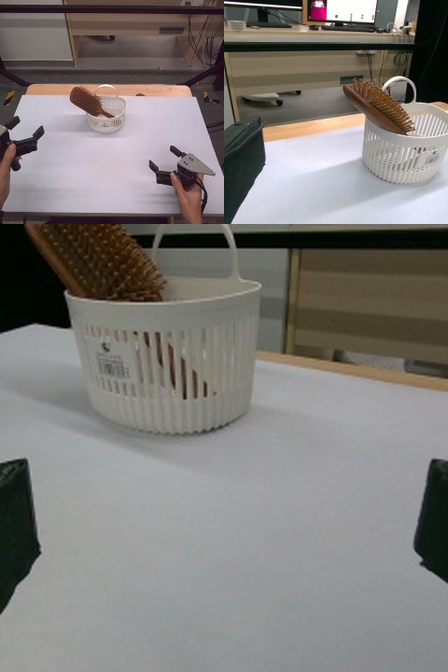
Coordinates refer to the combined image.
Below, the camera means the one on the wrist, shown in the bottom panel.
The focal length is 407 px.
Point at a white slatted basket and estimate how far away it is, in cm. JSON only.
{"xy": [170, 365], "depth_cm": 28.6}
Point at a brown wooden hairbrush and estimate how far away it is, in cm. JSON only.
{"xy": [97, 260], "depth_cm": 32.3}
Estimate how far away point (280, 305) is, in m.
1.454
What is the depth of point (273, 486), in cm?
25.5
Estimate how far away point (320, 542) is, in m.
0.211
